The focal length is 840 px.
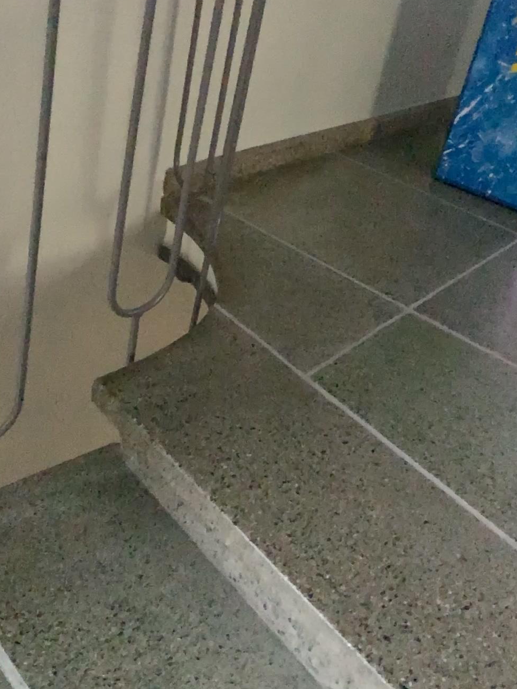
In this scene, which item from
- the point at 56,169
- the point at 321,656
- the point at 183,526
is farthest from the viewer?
the point at 56,169

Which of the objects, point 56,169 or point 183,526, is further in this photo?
point 56,169

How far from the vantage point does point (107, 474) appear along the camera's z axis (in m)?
1.52

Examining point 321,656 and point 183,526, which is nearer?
point 321,656

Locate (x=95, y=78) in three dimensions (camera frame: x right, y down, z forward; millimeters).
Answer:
(-353, -577, 1789)

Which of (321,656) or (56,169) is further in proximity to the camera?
(56,169)

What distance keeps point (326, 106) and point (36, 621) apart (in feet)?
5.90

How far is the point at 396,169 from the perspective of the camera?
2.67 metres

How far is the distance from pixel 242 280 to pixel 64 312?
52cm

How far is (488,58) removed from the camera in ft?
7.89

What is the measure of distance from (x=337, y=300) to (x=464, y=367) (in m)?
0.31

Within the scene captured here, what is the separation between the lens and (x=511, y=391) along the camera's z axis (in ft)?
5.59

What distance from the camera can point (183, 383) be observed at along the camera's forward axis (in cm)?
151

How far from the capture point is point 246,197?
225 centimetres

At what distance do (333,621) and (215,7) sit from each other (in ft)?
3.13

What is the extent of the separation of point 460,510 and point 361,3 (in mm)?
1654

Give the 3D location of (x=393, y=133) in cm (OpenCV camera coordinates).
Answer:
(48, -75, 294)

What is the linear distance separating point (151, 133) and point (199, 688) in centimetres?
128

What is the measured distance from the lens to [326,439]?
146 cm

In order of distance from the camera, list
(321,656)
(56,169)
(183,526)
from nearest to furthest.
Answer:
(321,656) < (183,526) < (56,169)

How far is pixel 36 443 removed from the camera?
2.20m

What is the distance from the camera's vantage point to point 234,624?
51.8 inches

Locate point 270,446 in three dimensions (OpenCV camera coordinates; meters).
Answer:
(0.02, 0.17, 1.42)
